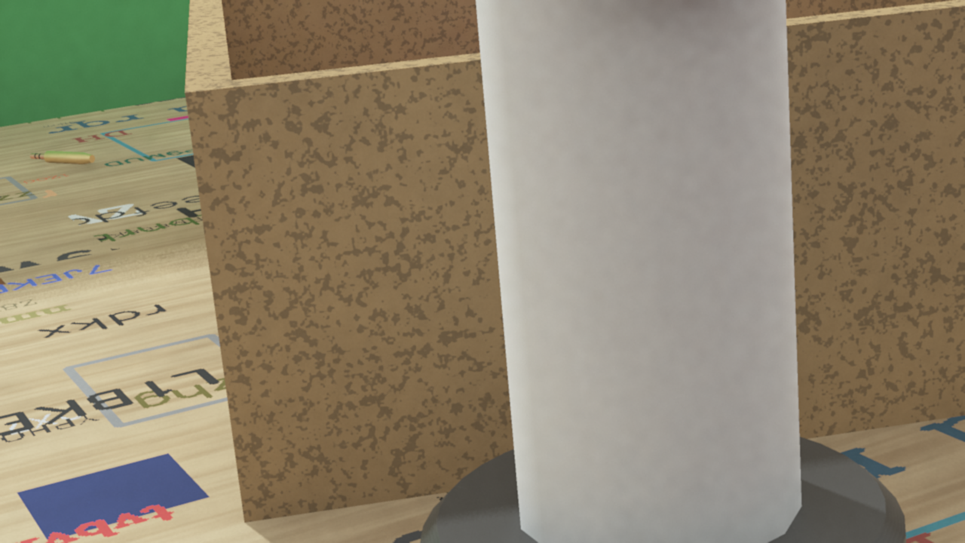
Find the depth of the spot at (923, 279).
Answer:
The spot at (923, 279) is at a depth of 45.6 cm.
Depth to the plug at pixel (64, 157), please.
Answer:
The distance from the camera to the plug at pixel (64, 157) is 94.6 cm.
Tell me the distance from the viewpoint to the spot at (62, 379).
Answer:
The spot at (62, 379) is at a depth of 57.1 cm.
Please report the distance between the lens and the spot at (266, 65).
Answer:
The range from the camera to the spot at (266, 65) is 79.5 cm.
Camera-to-spot at (240, 62) range?
Answer:
Along the camera's viewing axis, the spot at (240, 62) is 79.2 cm out.
